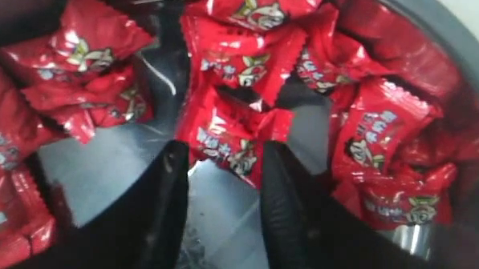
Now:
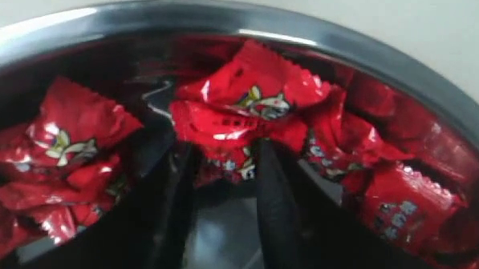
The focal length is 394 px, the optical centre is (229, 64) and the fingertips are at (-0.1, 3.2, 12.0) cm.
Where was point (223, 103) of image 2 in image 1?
[225, 14]
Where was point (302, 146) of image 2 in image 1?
[296, 60]
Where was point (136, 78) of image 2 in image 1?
out of view
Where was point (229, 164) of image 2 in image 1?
[229, 69]
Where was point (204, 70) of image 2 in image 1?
out of view
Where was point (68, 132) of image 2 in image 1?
[87, 41]
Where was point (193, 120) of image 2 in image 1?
[200, 31]
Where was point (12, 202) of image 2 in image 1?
[39, 102]
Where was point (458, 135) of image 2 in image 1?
[440, 52]
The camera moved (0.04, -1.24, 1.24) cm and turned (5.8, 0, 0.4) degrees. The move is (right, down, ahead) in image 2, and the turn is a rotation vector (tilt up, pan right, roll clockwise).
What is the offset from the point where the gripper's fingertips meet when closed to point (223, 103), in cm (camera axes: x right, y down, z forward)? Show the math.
Match in image 1: (225, 14)
Lens distortion: small
Without the rotation = (225, 14) rotated by (-5.8, 0, -0.4) degrees = (225, 54)
Disparity in y = 54 - 103 = -49 px
Pixels from centre = 54 - 64 = -10 px
Depth = (focal length * move down - pixels from centre * move ahead) / disparity = (394 * (-1.24) - (-10) * 1.24) / (-49) = (-488.56 - (-12.4)) / (-49) = -476.16 / (-49) = 9.7 cm
Right of the camera = (x - centre x) * depth / focal length = (223 - 229) * 9.7 / 394 = -0.1 cm
Down from the camera = (y - centre y) * depth / focal length = (103 - 64) * 9.7 / 394 = 1.0 cm
From the fingertips = (right, down, depth) - fingertips = (-0.1, 1.0, 9.7) - (-0.1, 3.2, 12.0) = (0.0, -2.2, -2.3) cm
Is that point where the fingertips would close? no
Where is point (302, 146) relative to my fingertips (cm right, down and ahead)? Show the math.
Match in image 1: (296, 60)
Lens distortion: small
Without the rotation = (296, 60) rotated by (-5.8, 0, -0.4) degrees = (296, 100)
Disparity in y = 100 - 146 = -46 px
Pixels from centre = 100 - 64 = 36 px
Depth = (focal length * move down - pixels from centre * move ahead) / disparity = (394 * (-1.24) - 36 * 1.24) / (-46) = (-488.56 - 44.64) / (-46) = -533.2 / (-46) = 11.6 cm
Right of the camera = (x - centre x) * depth / focal length = (302 - 229) * 11.6 / 394 = 2.1 cm
Down from the camera = (y - centre y) * depth / focal length = (146 - 64) * 11.6 / 394 = 2.4 cm
From the fingertips = (right, down, depth) - fingertips = (2.1, 2.4, 11.6) - (-0.1, 3.2, 12.0) = (2.2, -0.8, -0.4) cm
Is that point where the fingertips would close? maybe
